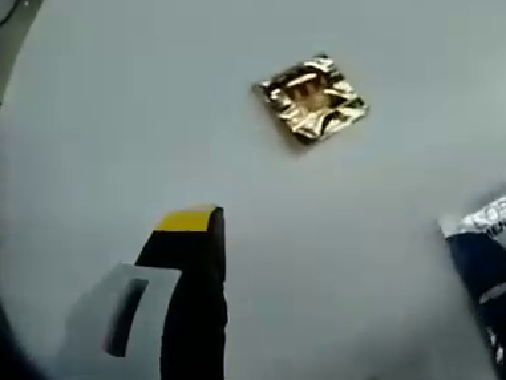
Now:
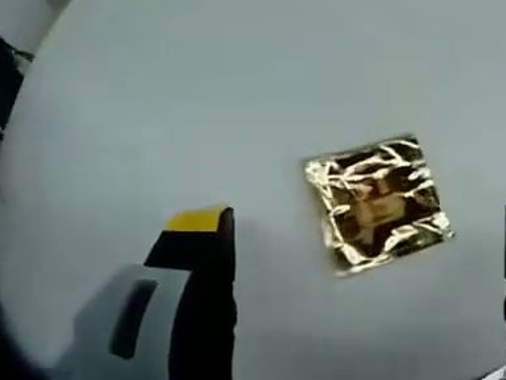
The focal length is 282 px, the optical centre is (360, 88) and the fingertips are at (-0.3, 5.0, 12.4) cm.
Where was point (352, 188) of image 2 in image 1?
[291, 94]
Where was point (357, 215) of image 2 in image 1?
[299, 110]
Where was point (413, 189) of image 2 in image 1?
[333, 86]
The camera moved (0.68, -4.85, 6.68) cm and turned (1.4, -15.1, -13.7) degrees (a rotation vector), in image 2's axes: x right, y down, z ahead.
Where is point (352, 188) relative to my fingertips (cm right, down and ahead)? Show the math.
Match in image 1: (291, 94)
Lens distortion: small
Corrected for the turn = (291, 94) rotated by (-1.4, 15.1, 13.7) degrees = (366, 93)
Parallax in y = 93 − 188 = -95 px
Pixels from centre = 93 − 88 = 5 px
Depth = (focal length × move down − pixels from centre × move ahead) / parallax = (282 × (-4.85) − 5 × 6.68) / (-95) = (-1367.7 − 33.4) / (-95) = -1401.1 / (-95) = 14.7 cm
Right of the camera ≈ -0.4 cm
Down from the camera ≈ 5.5 cm
Offset = (right, down, depth) − fingertips = (-0.4, 5.5, 14.7) − (-0.3, 5.0, 12.4) = (-0.1, 0.5, 2.3) cm
Between the fingers? no
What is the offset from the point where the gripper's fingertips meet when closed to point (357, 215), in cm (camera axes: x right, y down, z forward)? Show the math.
Match in image 1: (299, 110)
Lens distortion: too large to triangulate
Depth ≈ 13.2 cm
Right of the camera ≈ -0.1 cm
Down from the camera ≈ 6.4 cm
Offset = (right, down, depth) − fingertips = (-0.1, 6.4, 13.2) − (-0.3, 5.0, 12.4) = (0.2, 1.4, 0.8) cm
Between the fingers? maybe
